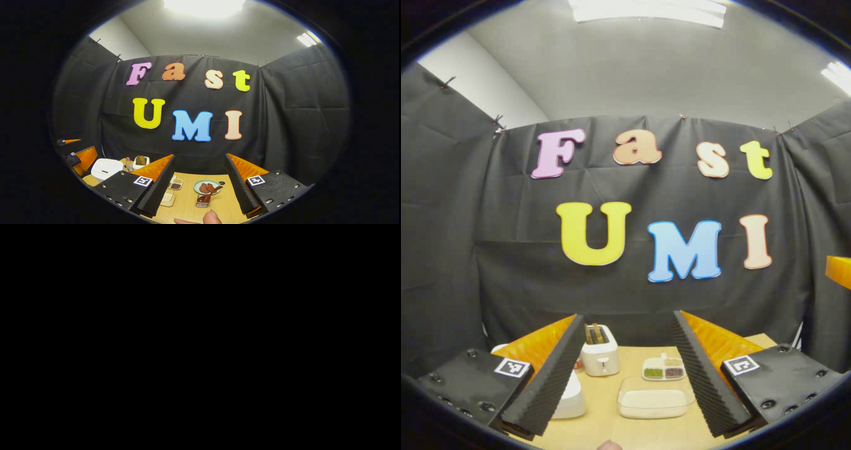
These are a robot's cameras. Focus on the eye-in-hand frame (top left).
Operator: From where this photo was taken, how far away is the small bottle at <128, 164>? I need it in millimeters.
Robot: 485 millimeters
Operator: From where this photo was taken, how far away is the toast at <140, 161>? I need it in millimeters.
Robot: 557 millimeters
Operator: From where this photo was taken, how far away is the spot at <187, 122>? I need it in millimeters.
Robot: 873 millimeters
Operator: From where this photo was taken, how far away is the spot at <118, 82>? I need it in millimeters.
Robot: 778 millimeters
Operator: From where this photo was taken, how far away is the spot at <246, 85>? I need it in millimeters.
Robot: 941 millimeters
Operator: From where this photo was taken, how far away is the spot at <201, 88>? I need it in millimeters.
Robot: 905 millimeters
